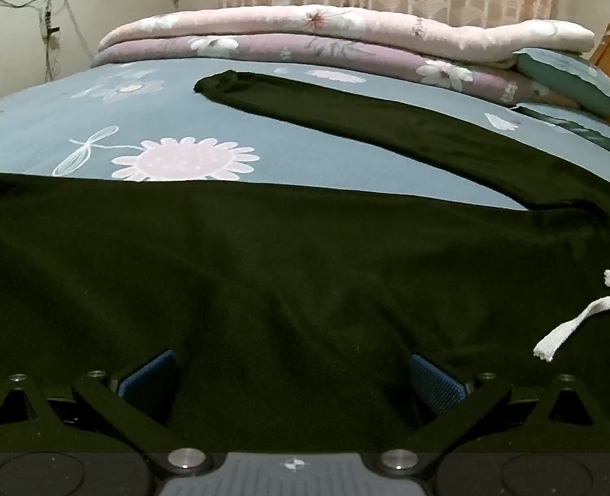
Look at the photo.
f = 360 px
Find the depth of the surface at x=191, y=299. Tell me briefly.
From the viewpoint of this photo, the surface at x=191, y=299 is 6.9in away.
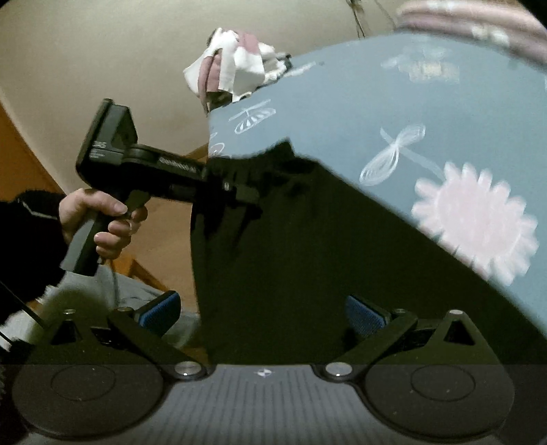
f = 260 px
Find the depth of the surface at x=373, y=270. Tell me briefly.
From the viewpoint of this photo, the surface at x=373, y=270 is 8.3in away.
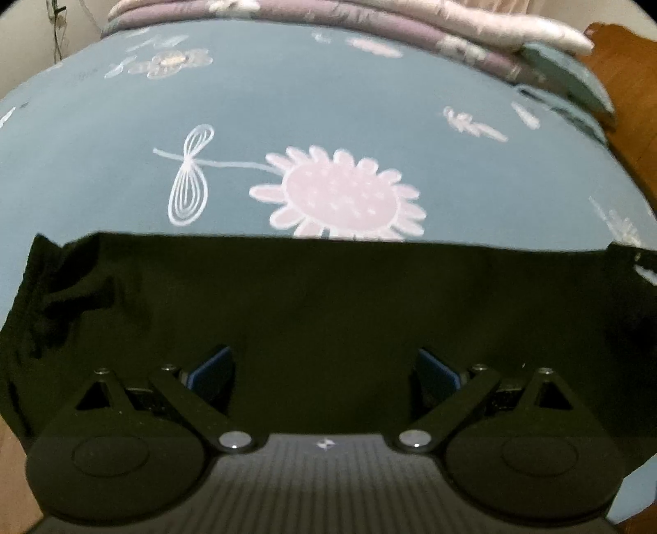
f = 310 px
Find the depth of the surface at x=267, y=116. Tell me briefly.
From the viewpoint of this photo, the surface at x=267, y=116 is 12.1in away.
